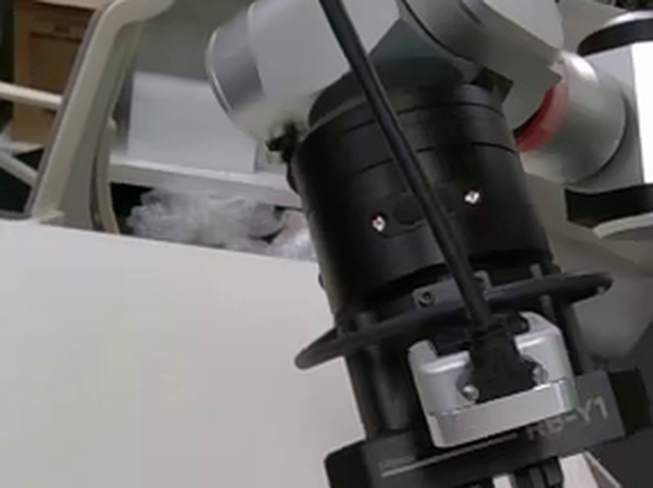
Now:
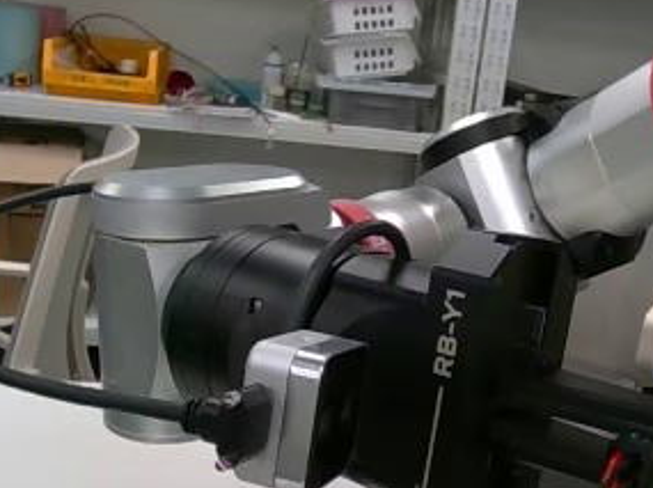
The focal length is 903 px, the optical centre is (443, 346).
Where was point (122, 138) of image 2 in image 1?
out of view
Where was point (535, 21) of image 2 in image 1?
out of view
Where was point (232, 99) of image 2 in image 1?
out of view
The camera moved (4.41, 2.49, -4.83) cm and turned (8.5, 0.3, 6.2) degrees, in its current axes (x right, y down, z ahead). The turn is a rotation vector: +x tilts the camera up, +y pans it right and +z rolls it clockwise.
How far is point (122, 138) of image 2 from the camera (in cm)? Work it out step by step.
In image 1: out of view, so can't triangulate
Estimated depth ≈ 149.8 cm
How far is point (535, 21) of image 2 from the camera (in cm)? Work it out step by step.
In image 1: out of view, so can't triangulate
Estimated depth ≈ 321.4 cm
